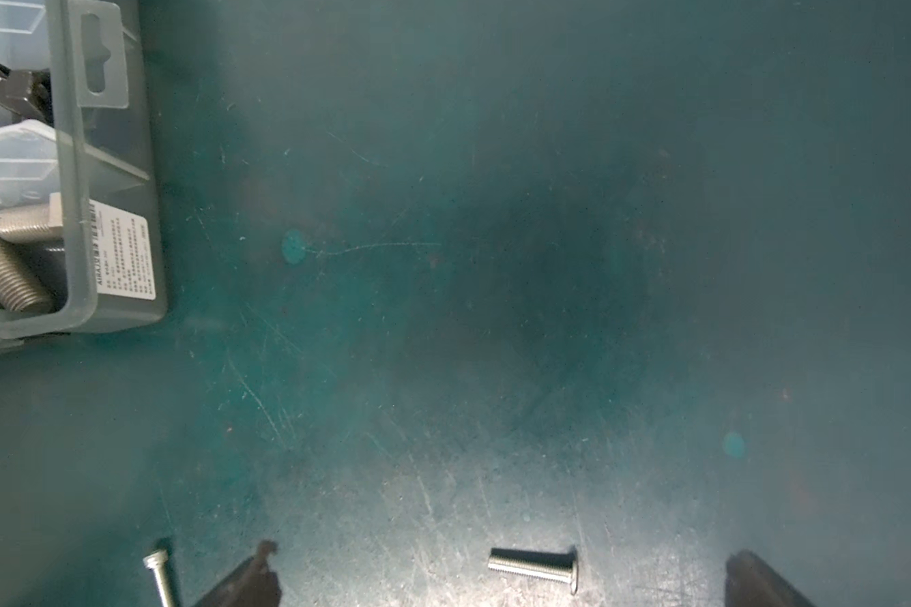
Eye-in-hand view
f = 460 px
Which direction must the white label be moved, horizontally, to be centred in the photograph? right
If the gripper travels 7 centimeters the way it's pointing, do its fingertips pass the point level with the white label? no
